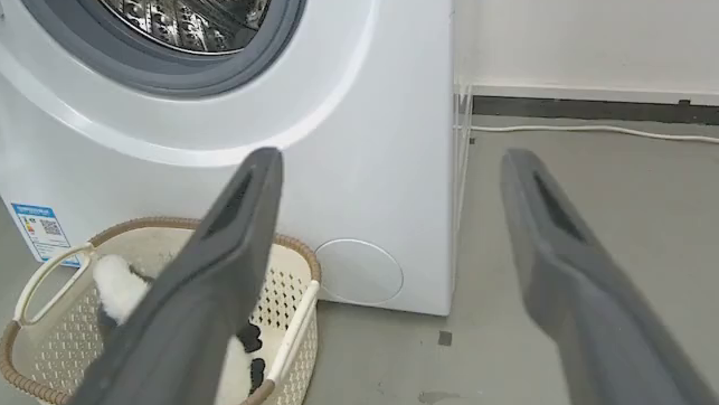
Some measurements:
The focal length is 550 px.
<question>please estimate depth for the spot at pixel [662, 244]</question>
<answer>About 80.9 cm</answer>
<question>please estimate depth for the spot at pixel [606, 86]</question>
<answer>About 102.4 cm</answer>
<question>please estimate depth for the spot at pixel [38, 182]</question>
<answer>About 72.6 cm</answer>
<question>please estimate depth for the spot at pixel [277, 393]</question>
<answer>About 53.6 cm</answer>
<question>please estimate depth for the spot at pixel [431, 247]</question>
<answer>About 63.5 cm</answer>
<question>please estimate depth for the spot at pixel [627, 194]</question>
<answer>About 90.3 cm</answer>
